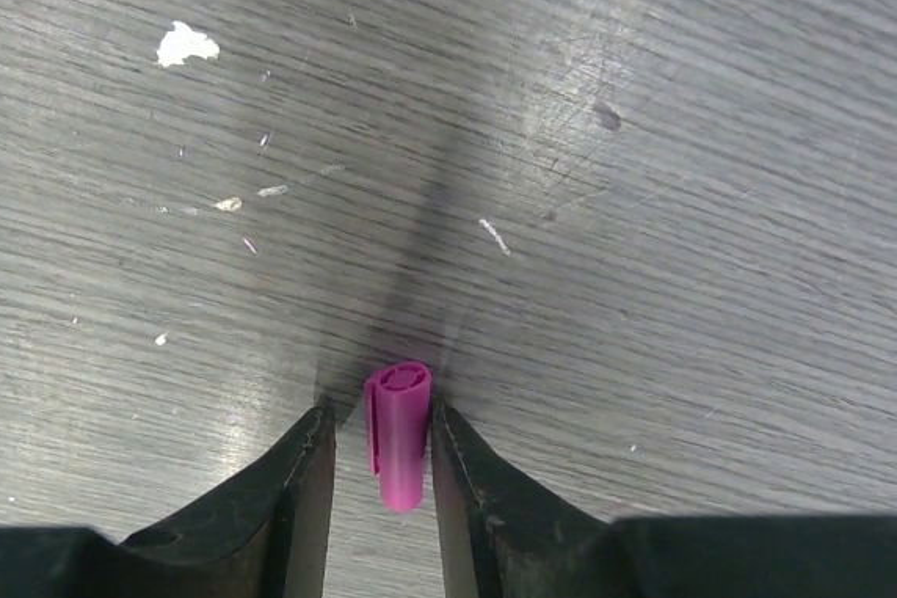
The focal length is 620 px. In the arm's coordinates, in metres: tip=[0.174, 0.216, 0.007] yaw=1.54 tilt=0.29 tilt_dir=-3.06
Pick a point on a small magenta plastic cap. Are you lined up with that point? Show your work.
Small magenta plastic cap: at (399, 435)
Going straight down, the gripper lands at: (377, 413)
Gap right in the picture ≈ 0.005 m
Gap up in the picture ≈ 0.000 m
Picture right, in the arm's axes = (cos(yaw), sin(yaw)) = (cos(1.54), sin(1.54)) = (0.031, 1.000)
Picture up, in the arm's axes = (-sin(yaw), cos(yaw)) = (-1.000, 0.031)
Move = gap right × picture right + gap up × picture up = 0.005 × (0.031, 1.000) + 0.000 × (-1.000, 0.031) = (0.000, 0.005) m
New position = tip + move = (0.174, 0.216) + (0.000, 0.005) = (0.174, 0.221) m
Length of the move = √(0.000² + 0.005²) = 0.005 m
Lined up (within 0.02 m)? 0.005 < 0.02, so yes
